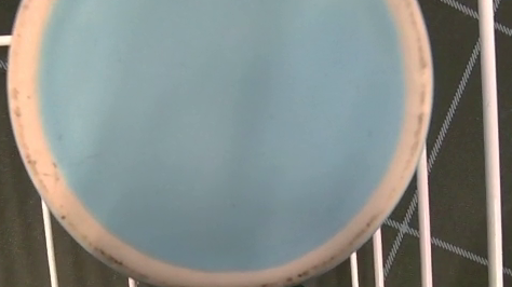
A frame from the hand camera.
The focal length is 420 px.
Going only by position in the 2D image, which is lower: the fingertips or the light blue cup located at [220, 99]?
the fingertips
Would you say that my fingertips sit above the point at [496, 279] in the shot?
yes
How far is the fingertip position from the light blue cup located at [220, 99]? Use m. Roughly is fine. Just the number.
0.09
